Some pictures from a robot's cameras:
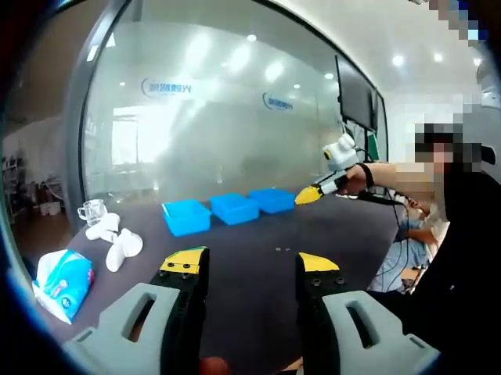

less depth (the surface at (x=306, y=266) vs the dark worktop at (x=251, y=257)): the surface at (x=306, y=266)
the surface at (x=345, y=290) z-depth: 6 centimeters
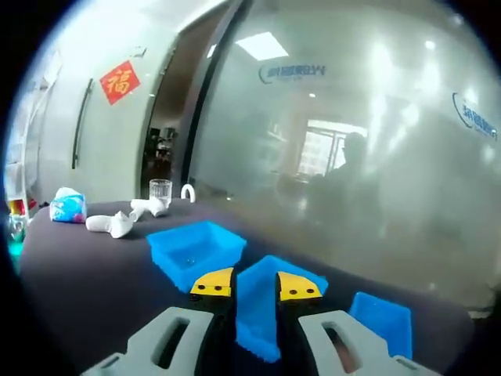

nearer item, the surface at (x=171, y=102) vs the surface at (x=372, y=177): the surface at (x=372, y=177)
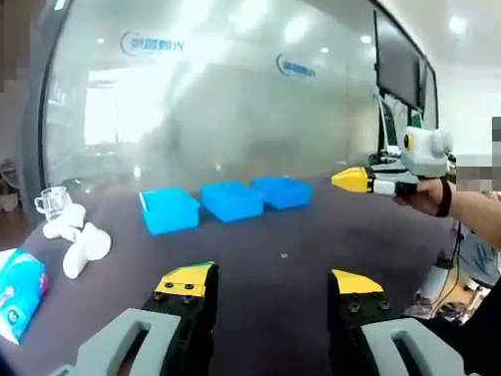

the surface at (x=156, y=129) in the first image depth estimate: 59 centimeters
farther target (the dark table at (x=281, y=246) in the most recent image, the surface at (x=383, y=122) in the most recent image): the surface at (x=383, y=122) in the most recent image
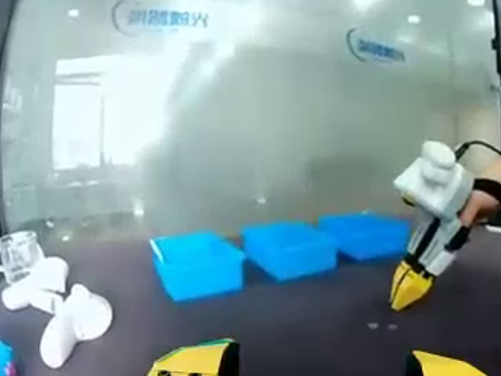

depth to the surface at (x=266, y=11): 76 centimeters
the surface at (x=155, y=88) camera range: 70 centimeters
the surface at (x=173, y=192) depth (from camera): 73 centimeters
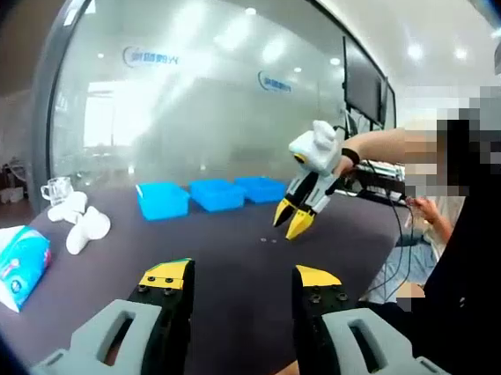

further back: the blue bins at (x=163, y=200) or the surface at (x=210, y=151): the surface at (x=210, y=151)
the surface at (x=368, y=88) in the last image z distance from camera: 82 centimeters
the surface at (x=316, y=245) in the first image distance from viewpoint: 37 centimeters
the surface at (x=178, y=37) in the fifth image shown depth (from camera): 56 centimeters
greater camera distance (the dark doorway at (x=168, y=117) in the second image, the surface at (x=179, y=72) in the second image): the dark doorway at (x=168, y=117) in the second image
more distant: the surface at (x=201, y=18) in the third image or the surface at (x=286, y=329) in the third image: the surface at (x=201, y=18) in the third image
